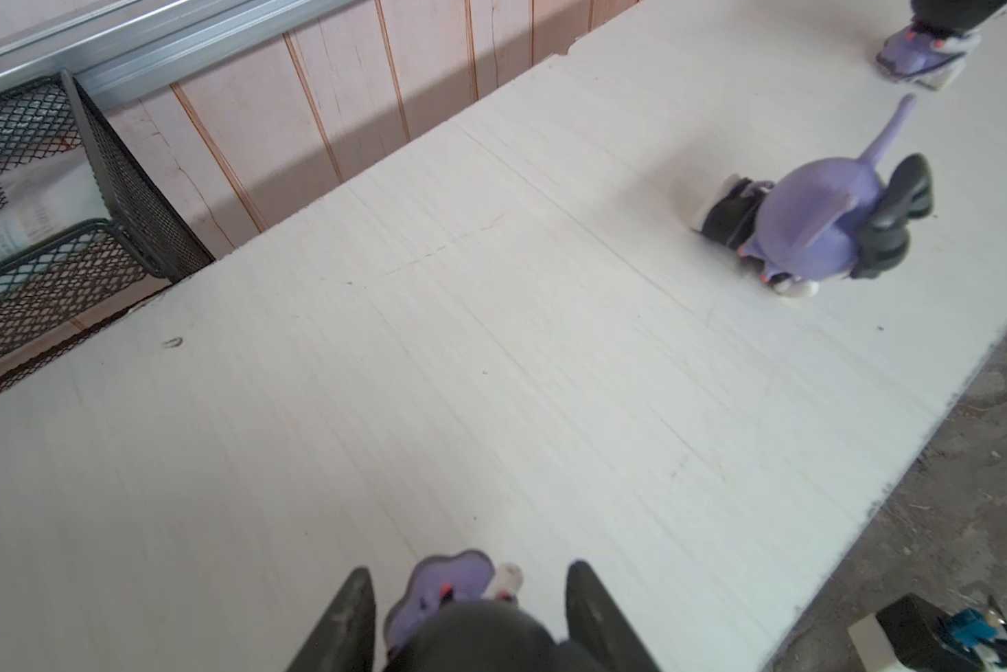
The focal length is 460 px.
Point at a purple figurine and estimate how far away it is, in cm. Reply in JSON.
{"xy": [819, 222], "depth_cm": 12.5}
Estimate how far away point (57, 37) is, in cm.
21.3
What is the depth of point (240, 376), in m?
0.148
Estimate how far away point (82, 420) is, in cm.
14.7
